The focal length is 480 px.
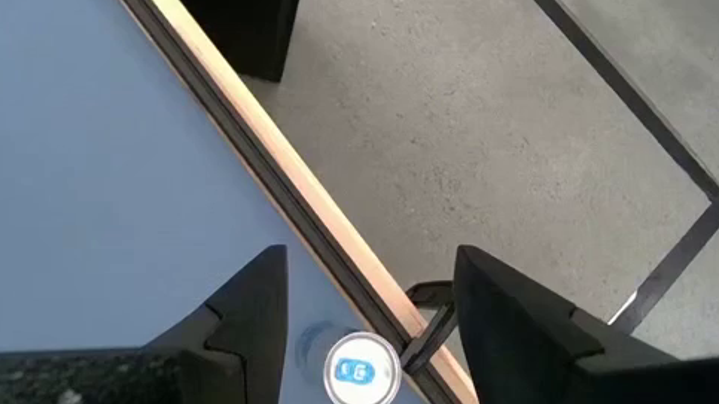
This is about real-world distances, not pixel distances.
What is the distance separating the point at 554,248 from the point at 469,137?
43.0 centimetres

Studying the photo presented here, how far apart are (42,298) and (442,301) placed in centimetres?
35.6

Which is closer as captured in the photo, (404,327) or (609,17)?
(404,327)

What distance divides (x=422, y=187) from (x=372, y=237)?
8.69 inches

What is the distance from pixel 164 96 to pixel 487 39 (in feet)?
4.663

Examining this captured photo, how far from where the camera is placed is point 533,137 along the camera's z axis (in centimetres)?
160.6

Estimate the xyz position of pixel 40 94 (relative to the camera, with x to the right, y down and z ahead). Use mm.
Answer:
(-291, -98, 421)

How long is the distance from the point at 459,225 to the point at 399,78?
1.619 feet

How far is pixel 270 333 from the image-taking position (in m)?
0.082

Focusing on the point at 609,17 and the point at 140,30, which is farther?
the point at 609,17

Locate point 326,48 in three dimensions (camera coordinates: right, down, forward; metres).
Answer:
(-0.103, -0.476, 1.484)

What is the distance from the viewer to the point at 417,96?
5.011 feet

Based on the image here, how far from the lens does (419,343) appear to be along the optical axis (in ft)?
1.454

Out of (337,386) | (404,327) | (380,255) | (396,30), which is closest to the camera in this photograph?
(337,386)

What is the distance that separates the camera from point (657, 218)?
5.476 feet

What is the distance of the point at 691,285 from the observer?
1.649m

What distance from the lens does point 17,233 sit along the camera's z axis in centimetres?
39.5

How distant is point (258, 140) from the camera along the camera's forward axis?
1.497 feet

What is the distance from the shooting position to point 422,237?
1427mm

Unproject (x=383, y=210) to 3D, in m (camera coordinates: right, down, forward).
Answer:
(0.067, 0.025, 1.414)

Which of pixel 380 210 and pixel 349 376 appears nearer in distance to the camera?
pixel 349 376

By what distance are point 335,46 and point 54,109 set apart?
1.160 metres

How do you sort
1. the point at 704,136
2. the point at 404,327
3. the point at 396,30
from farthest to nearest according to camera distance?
the point at 704,136
the point at 396,30
the point at 404,327
